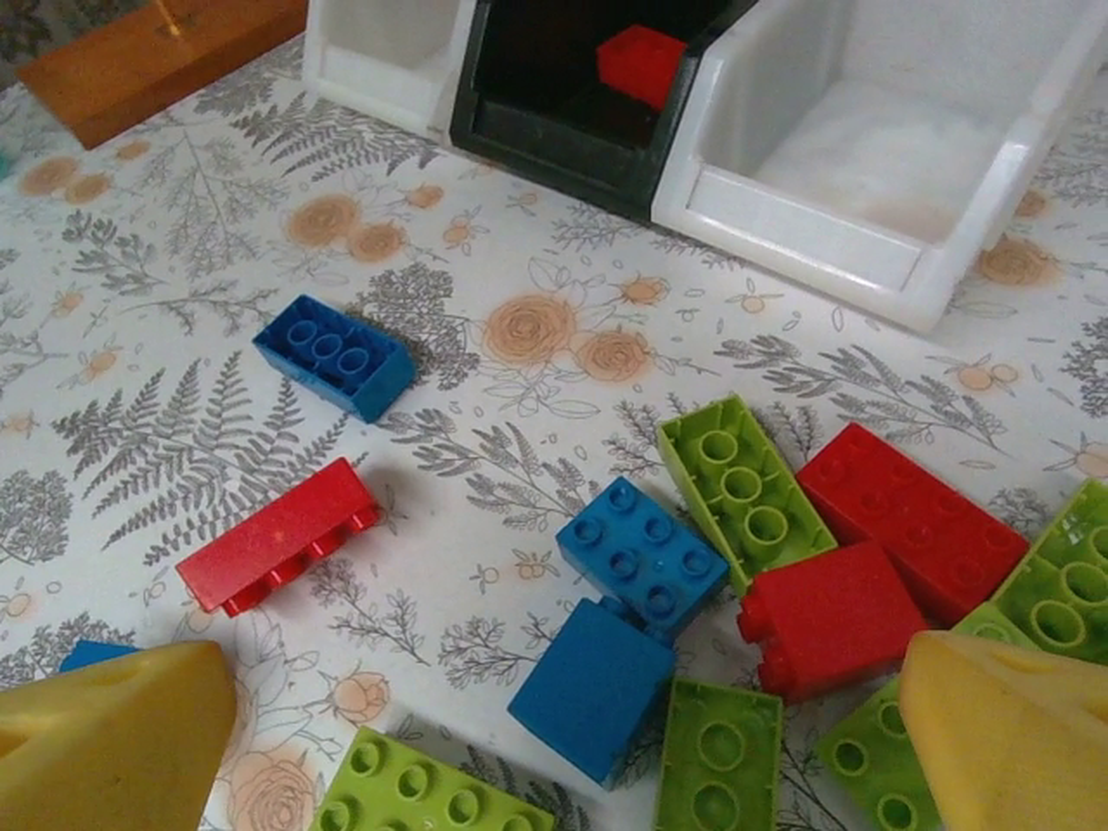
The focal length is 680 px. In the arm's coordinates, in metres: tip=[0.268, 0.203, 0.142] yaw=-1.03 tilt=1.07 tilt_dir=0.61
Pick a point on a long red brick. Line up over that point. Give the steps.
Long red brick: pixel (913, 518)
Going straight down, the gripper lands at: (621, 783)
Error right in the image ≈ 0.096 m
Error up in the image ≈ 0.069 m
Image right, in the arm's axes = (cos(yaw), sin(yaw)) = (cos(-1.03), sin(-1.03)) = (0.515, -0.857)
Image up, in the arm's axes = (-sin(yaw), cos(yaw)) = (0.857, 0.515)
Move = error right · image right + error up · image up = 0.096 · (0.515, -0.857) + 0.069 · (0.857, 0.515) = (0.109, -0.047) m
New position = tip + move = (0.268, 0.203) + (0.109, -0.047) = (0.377, 0.156) m
Distance to move = √(0.109² + (-0.047)²) = 0.119 m
Already lined up (within 0.02 m)? 0.119 ≥ 0.02, so no
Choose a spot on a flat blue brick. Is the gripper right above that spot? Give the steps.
Flat blue brick: pixel (641, 551)
Going straight down, the gripper lands at: (621, 783)
Error right in the image ≈ 0.011 m
Error up in the image ≈ 0.066 m
Image right, in the arm's axes = (cos(yaw), sin(yaw)) = (cos(-1.03), sin(-1.03)) = (0.515, -0.857)
Image up, in the arm's axes = (-sin(yaw), cos(yaw)) = (0.857, 0.515)
Move = error right · image right + error up · image up = 0.011 · (0.515, -0.857) + 0.066 · (0.857, 0.515) = (0.062, 0.025) m
New position = tip + move = (0.268, 0.203) + (0.062, 0.025) = (0.330, 0.228) m
Distance to move = √(0.062² + 0.025²) = 0.067 m
Lined up (within 0.02 m)? 0.067 ≥ 0.02, so no
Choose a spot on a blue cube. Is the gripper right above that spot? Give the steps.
Blue cube: pixel (594, 688)
Going straight down, the gripper lands at: (621, 783)
Error right in the image ≈ -0.005 m
Error up in the image ≈ 0.021 m
Image right, in the arm's axes = (cos(yaw), sin(yaw)) = (cos(-1.03), sin(-1.03)) = (0.515, -0.857)
Image up, in the arm's axes = (-sin(yaw), cos(yaw)) = (0.857, 0.515)
Move = error right · image right + error up · image up = -0.005 · (0.515, -0.857) + 0.021 · (0.857, 0.515) = (0.015, 0.015) m
New position = tip + move = (0.268, 0.203) + (0.015, 0.015) = (0.283, 0.218) m
Distance to move = √(0.015² + 0.015²) = 0.021 m
Lined up (within 0.02 m)? 0.021 ≥ 0.02, so no
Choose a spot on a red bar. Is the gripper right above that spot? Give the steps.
Red bar: pixel (277, 535)
Going straight down, the gripper lands at: (621, 783)
Error right in the image ≈ -0.109 m
Error up in the image ≈ 0.076 m
Image right, in the arm's axes = (cos(yaw), sin(yaw)) = (cos(-1.03), sin(-1.03)) = (0.515, -0.857)
Image up, in the arm's axes = (-sin(yaw), cos(yaw)) = (0.857, 0.515)
Move = error right · image right + error up · image up = -0.109 · (0.515, -0.857) + 0.076 · (0.857, 0.515) = (0.009, 0.133) m
New position = tip + move = (0.268, 0.203) + (0.009, 0.133) = (0.277, 0.336) m
Distance to move = √(0.009² + 0.133²) = 0.133 m
Lined up (within 0.02 m)? 0.133 ≥ 0.02, so no
